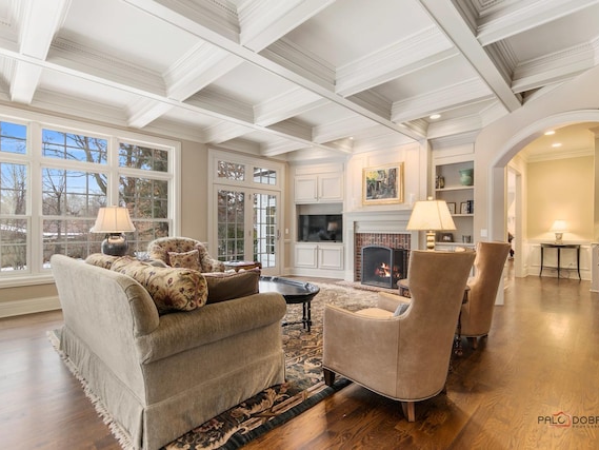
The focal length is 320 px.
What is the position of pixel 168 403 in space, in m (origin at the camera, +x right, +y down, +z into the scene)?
(-0.69, 0.94, 1.68)

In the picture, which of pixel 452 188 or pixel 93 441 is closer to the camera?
pixel 93 441

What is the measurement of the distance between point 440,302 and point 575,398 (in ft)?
4.17

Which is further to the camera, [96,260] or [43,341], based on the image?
[43,341]

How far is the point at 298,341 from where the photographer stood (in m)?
3.10

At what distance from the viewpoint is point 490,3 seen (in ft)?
7.88

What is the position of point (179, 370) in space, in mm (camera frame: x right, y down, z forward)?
(-648, 784, 1722)

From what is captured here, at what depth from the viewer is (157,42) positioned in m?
3.03

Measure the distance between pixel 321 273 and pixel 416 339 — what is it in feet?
17.3

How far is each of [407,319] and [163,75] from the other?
367 cm

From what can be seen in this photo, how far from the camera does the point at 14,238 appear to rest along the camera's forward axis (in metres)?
4.17

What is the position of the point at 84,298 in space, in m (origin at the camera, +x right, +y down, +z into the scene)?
(-1.43, 0.49, 2.13)

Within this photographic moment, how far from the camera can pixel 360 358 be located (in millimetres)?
1997

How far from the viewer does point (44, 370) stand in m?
2.54

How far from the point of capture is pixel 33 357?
2.78m

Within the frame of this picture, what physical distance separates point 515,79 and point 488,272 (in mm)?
2183

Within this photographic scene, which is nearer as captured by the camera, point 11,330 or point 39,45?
point 39,45

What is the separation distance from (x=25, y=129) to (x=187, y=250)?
8.55 feet

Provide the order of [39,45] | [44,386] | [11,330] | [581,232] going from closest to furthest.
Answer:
[44,386]
[39,45]
[11,330]
[581,232]

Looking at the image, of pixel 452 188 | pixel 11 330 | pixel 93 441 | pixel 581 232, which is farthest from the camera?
pixel 581 232

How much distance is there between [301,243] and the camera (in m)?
7.32

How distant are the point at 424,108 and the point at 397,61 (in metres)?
1.34

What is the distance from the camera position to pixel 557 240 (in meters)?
6.97
